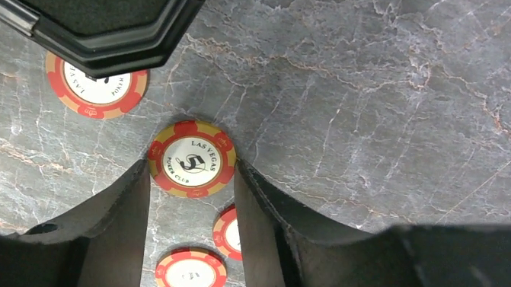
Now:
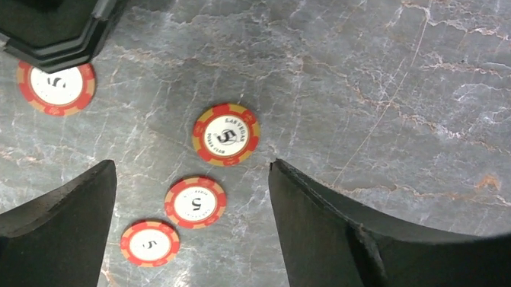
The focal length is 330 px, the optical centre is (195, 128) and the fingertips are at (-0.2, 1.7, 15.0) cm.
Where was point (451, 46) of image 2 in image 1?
out of view
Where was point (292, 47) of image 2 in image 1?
[420, 53]
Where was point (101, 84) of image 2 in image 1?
[155, 82]
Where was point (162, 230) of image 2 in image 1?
[208, 262]
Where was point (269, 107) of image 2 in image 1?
[370, 129]
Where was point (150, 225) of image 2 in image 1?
[194, 255]
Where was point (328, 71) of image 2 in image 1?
[463, 89]
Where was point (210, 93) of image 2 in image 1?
[297, 105]
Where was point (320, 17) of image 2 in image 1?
[472, 13]
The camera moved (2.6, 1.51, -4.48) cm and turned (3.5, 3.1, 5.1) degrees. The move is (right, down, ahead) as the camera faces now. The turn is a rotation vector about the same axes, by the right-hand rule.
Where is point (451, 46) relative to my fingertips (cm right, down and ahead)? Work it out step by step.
In image 1: out of view, so can't triangulate
Depth ≈ 18.7 cm
Right of the camera ≈ 14.7 cm
Down from the camera ≈ -4.7 cm
Offset = (right, down, depth) − fingertips = (14.7, -4.7, 18.7) − (-0.2, 1.7, 15.0) = (14.9, -6.4, 3.7) cm
Between the fingers? no
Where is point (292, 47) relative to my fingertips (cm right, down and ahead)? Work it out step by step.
In image 1: (420, 53)
Lens distortion: small
With the camera's turn undone = (420, 53) rotated by (-3.5, -3.1, -5.1) degrees = (386, 58)
Disparity in x = 386 − 292 = 94 px
Pixels from centre = 386 − 195 = 191 px
Depth = (focal length × move right − pixels from centre × move ahead) / disparity = (330 × 2.6 − 191 × (-4.48)) / 94 = (858 − (-855.68)) / 94 = 1713.68 / 94 = 18.2 cm
Right of the camera = (x − centre x) × depth / focal length = (292 − 195) × 18.2 / 330 = 5.3 cm
Down from the camera = (y − centre y) × depth / focal length = (47 − 128) × 18.2 / 330 = -4.5 cm
Offset = (right, down, depth) − fingertips = (5.3, -4.5, 18.2) − (-0.2, 1.7, 15.0) = (5.5, -6.2, 3.2) cm
Between the fingers? no
